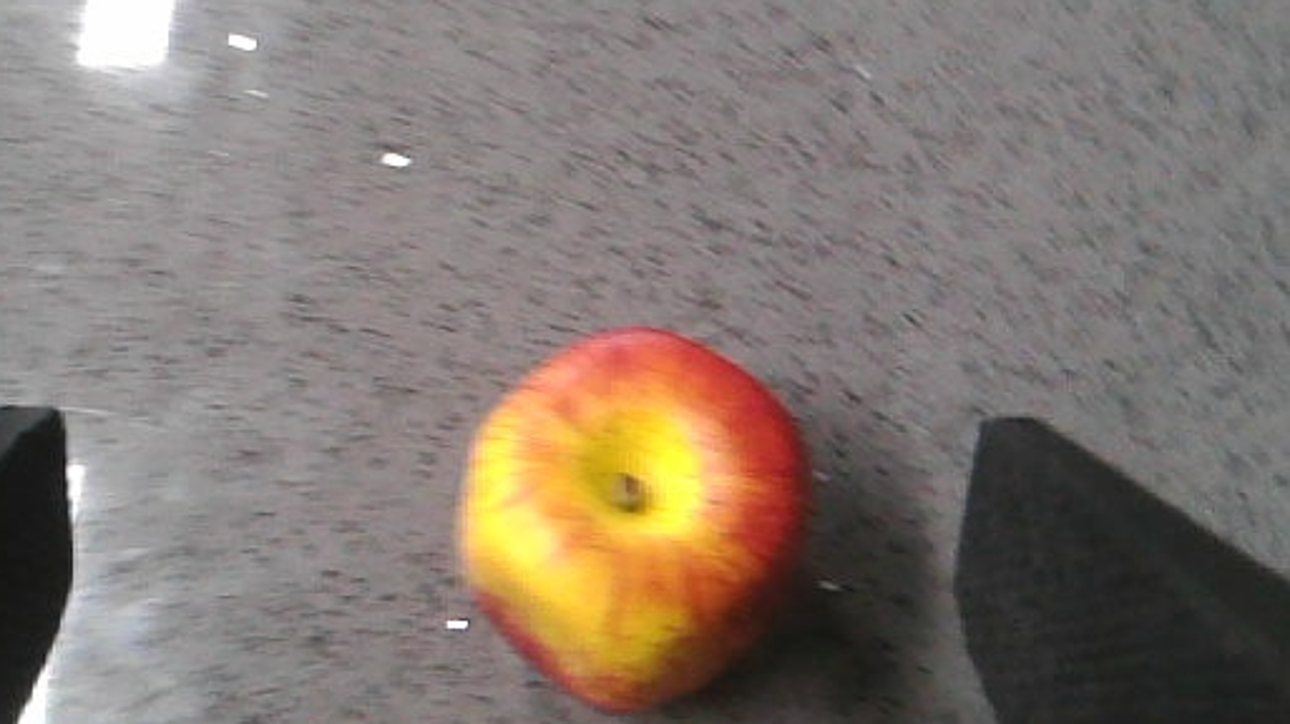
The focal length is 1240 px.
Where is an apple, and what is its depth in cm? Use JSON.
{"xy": [634, 509], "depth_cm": 22.9}
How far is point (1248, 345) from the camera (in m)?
0.302
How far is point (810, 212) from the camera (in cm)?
32.9
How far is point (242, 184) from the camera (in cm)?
34.8
